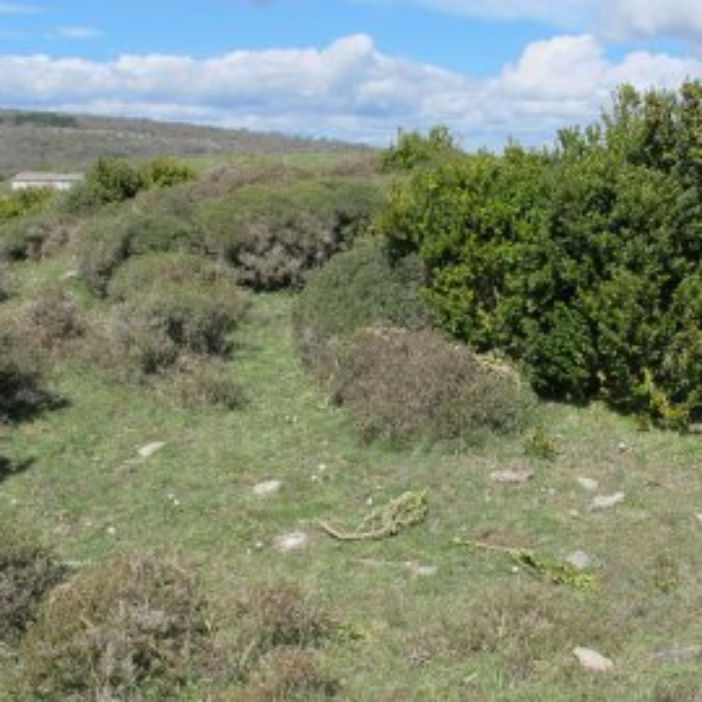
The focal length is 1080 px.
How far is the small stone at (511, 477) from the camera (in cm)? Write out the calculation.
Opposite edges: (489, 476), (533, 476)
Actual size ≈ 34.4 cm
Apparent size = 533 - 489 = 44 px
Distance = focal length * actual size / apparent size = 1080 * 34.4 / 44 = 844.4 cm
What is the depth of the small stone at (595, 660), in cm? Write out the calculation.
Opposite edges: (571, 652), (614, 667)
Actual size ≈ 24.8 cm
Apparent size = sqrt((614 - 571)^2 + (667 - 652)^2) = 46 px
Distance = focal length * actual size / apparent size = 1080 * 24.8 / 46 = 582.3 cm
